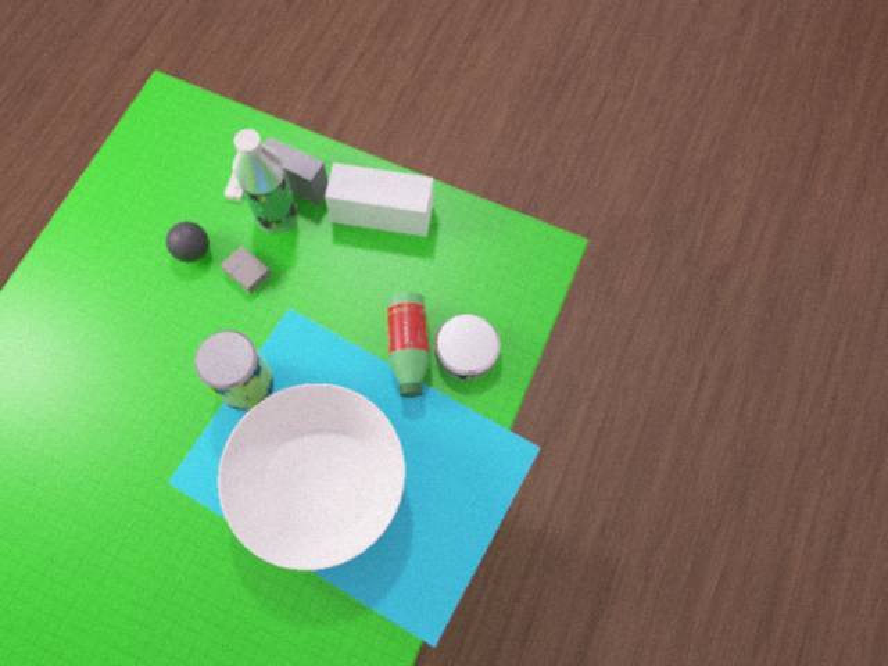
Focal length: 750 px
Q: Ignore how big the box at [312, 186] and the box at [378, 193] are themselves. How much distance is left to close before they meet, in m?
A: 0.014
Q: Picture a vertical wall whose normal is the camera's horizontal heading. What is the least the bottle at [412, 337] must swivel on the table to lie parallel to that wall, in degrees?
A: 86
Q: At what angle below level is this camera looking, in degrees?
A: 70
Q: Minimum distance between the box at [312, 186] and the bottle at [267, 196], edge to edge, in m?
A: 0.010
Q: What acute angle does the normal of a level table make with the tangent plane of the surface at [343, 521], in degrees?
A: 89
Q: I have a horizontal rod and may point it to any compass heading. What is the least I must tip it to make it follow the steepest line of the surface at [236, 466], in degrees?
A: 63
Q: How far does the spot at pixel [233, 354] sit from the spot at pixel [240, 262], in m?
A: 0.185
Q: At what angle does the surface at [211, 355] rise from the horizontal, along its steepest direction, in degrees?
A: 0
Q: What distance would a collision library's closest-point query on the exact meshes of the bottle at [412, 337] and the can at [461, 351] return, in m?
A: 0.009
